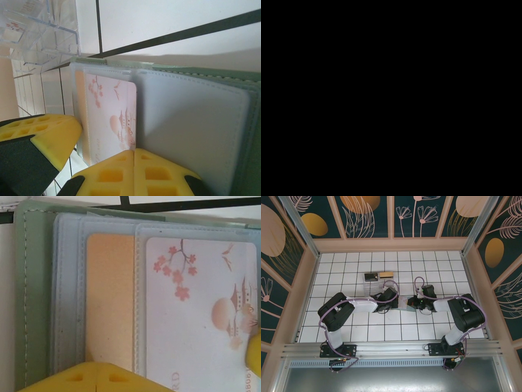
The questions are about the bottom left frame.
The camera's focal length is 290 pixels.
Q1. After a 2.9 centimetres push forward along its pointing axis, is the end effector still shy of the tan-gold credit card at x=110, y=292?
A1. Nope.

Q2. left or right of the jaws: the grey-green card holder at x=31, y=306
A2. Left.

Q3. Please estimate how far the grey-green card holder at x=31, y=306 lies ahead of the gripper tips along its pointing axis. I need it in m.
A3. 0.012 metres.

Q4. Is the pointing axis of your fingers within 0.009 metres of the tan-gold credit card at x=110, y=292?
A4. Nope.

